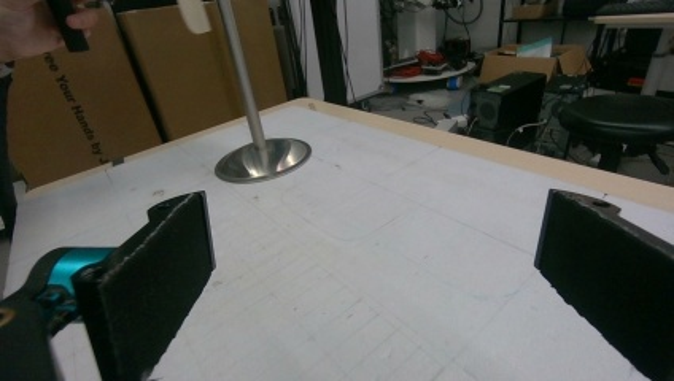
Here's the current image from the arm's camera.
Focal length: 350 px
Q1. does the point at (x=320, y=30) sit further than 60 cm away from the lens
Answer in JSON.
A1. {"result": true}

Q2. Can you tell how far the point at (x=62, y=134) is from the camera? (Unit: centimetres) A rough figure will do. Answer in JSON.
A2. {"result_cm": 156}

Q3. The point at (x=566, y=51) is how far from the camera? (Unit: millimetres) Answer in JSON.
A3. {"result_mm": 2273}

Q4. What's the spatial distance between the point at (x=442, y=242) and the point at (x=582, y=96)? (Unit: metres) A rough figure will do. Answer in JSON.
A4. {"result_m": 1.65}

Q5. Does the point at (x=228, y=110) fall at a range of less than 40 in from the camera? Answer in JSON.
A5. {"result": false}

